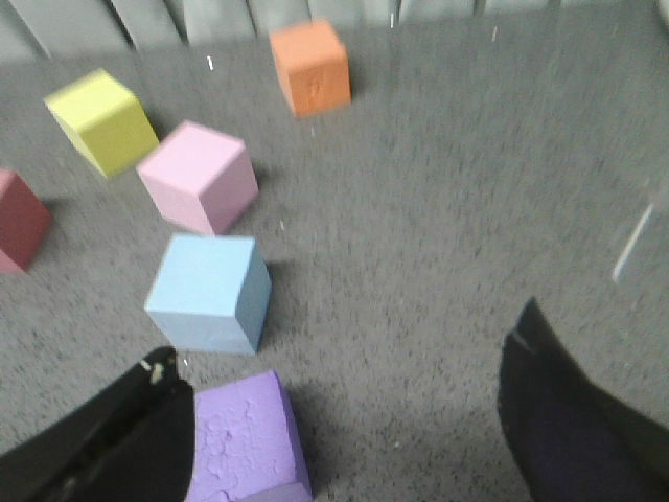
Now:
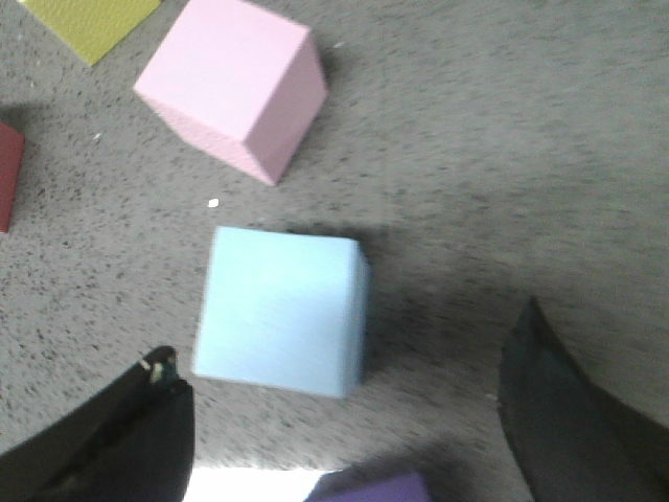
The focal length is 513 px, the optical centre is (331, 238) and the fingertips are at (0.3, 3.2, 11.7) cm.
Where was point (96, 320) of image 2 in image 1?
[80, 323]
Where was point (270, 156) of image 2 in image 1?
[215, 214]
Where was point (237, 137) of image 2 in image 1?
[196, 192]
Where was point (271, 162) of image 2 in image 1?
[215, 220]
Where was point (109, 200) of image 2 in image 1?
[103, 251]
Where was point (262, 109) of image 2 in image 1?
[211, 179]
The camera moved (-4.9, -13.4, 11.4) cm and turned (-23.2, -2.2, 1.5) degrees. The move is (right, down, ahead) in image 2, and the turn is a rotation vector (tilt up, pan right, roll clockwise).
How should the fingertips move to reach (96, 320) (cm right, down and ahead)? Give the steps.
In image 1: (80, 323)
Lens distortion: small
Without the rotation = (80, 323) rotated by (23.2, 2.2, -1.5) degrees = (101, 119)
Parallax in y = 119 - 320 = -201 px
Pixels from centre = 119 - 238 = -119 px
Depth = (focal length × move down - pixels from centre × move ahead) / parallax = (513 × (-13.4) - (-119) × 11.4) / (-201) = (-6874.2 - (-1356.6)) / (-201) = -5517.6 / (-201) = 27.5 cm
Right of the camera ≈ -12.4 cm
Down from the camera ≈ 4.3 cm
Offset = (right, down, depth) - fingertips = (-12.4, 4.3, 27.5) - (0.3, 3.2, 11.7) = (-12.7, 1.1, 15.8) cm
Between the fingers? no
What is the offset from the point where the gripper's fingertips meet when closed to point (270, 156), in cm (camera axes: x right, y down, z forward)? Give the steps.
In image 1: (215, 214)
Lens distortion: small
Without the rotation = (215, 214) rotated by (23.2, 2.2, -1.5) degrees = (221, -6)
Parallax in y = -6 - 156 = -162 px
Pixels from centre = -6 - 238 = -244 px
Depth = (focal length × move down - pixels from centre × move ahead) / parallax = (513 × (-13.4) - (-244) × 11.4) / (-162) = (-6874.2 - (-2781.6)) / (-162) = -4092.6 / (-162) = 25.3 cm
Right of the camera = (x - centre x) × depth / focal length = (270 - 331) × 25.3 / 513 = -3.0 cm
Down from the camera = (y - centre y) × depth / focal length = (156 - 238) × 25.3 / 513 = -4.0 cm
Offset = (right, down, depth) - fingertips = (-3.0, -4.0, 25.3) - (0.3, 3.2, 11.7) = (-3.3, -7.2, 13.6) cm
Between the fingers? no
